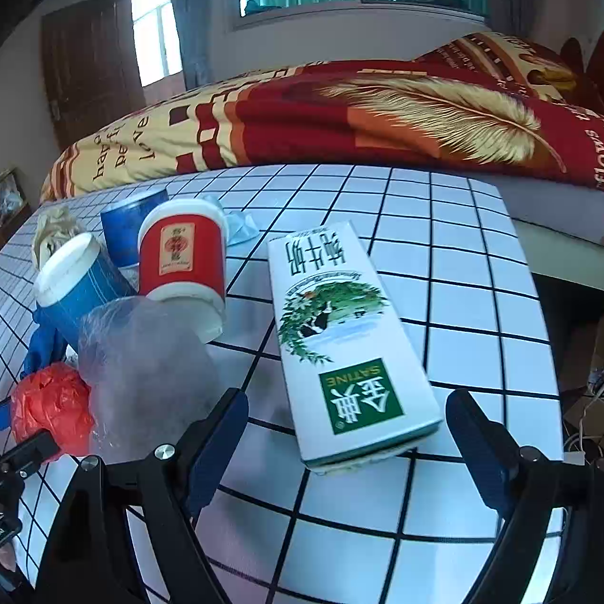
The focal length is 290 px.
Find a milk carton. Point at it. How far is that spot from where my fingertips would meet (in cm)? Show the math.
Where the fingertips would meet: at (347, 394), depth ≈ 12.9 cm
Milk carton: at (351, 347), depth ≈ 11.7 cm
Ahead = object depth − fingertip depth = 11.7 − 12.9 = -1.2 cm
Right of the fingertips ≈ 0.2 cm
Down from the fingertips ≈ -2.3 cm
Straight-line distance = √(ahead² + right² + down²) = √((-1.2)² + 0.2² + (-2.3)²) = 2.6 cm
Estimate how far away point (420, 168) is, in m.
0.319
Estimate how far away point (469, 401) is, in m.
0.090
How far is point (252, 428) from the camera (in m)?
0.132
